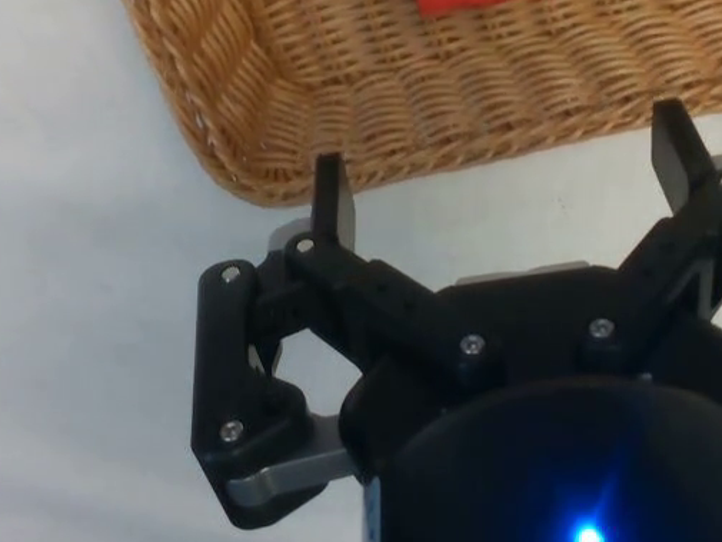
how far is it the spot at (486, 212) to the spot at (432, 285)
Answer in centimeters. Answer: Approx. 5.4 centimeters.
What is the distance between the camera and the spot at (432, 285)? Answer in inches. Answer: Approx. 18.8 inches.
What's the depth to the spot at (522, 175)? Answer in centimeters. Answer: Approx. 43.6 centimeters.
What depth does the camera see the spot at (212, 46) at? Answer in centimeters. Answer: Approx. 35.8 centimeters.
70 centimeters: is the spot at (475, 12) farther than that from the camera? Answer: No.
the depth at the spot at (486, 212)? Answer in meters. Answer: Approx. 0.449 meters.
